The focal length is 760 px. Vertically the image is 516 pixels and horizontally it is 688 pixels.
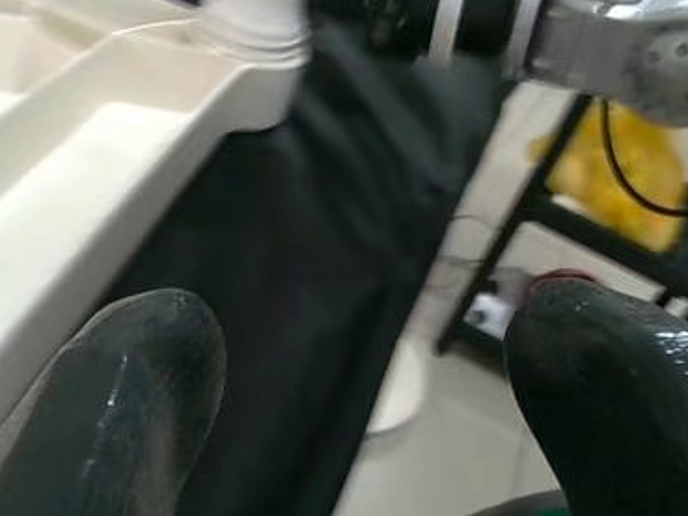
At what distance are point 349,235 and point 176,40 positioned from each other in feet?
0.41

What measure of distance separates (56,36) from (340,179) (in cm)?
14.4

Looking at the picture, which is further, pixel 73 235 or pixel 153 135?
pixel 153 135

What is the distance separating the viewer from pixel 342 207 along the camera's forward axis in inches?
12.40

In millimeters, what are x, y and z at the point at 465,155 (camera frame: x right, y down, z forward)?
(62, -53, 401)

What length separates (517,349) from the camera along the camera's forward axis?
0.325 ft

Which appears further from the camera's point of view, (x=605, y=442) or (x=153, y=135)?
(x=153, y=135)

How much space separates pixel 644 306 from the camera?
8.6 cm

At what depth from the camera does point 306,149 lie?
1.113ft

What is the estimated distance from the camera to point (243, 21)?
0.35 meters

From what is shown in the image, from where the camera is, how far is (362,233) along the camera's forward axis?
0.31 metres

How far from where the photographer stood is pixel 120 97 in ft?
0.99

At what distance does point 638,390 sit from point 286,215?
0.23 meters

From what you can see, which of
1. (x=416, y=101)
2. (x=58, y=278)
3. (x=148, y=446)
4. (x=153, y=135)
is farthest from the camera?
(x=416, y=101)

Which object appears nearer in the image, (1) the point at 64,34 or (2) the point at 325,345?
(2) the point at 325,345

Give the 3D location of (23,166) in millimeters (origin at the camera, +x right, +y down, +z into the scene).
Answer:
(-103, -29, 240)

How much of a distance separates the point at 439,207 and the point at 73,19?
19.0 centimetres

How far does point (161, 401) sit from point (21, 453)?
0.02 meters

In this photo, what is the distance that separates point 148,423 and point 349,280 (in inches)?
8.31

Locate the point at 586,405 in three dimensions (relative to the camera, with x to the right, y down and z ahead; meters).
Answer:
(0.026, 0.016, 0.083)

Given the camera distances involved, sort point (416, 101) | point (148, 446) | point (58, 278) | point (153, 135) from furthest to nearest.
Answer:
point (416, 101) → point (153, 135) → point (58, 278) → point (148, 446)

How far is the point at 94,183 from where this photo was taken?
24.7cm

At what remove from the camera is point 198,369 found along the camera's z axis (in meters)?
0.09
